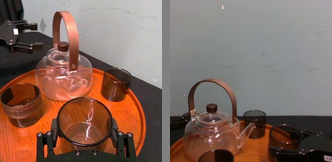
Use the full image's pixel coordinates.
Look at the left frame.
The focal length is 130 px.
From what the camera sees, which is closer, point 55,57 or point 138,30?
point 55,57

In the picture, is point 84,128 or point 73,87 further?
point 73,87

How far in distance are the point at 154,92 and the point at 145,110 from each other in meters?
0.089

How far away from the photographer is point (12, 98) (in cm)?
26.4

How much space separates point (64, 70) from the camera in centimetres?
28.2

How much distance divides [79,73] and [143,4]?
0.833ft

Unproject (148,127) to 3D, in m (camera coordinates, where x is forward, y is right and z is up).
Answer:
(0.269, 0.136, -0.095)

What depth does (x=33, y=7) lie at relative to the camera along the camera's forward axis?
2.491 feet

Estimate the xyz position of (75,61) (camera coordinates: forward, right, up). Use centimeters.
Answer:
(26.0, -1.2, 3.8)

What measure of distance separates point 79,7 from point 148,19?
0.273 m

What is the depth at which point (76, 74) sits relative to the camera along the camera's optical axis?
11.22 inches

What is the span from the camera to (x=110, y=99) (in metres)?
0.323

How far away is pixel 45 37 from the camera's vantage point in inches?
28.31

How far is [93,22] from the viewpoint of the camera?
490mm

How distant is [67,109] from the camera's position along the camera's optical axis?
18.5cm

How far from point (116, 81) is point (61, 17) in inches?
7.97

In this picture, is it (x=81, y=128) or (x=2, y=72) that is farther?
(x=2, y=72)
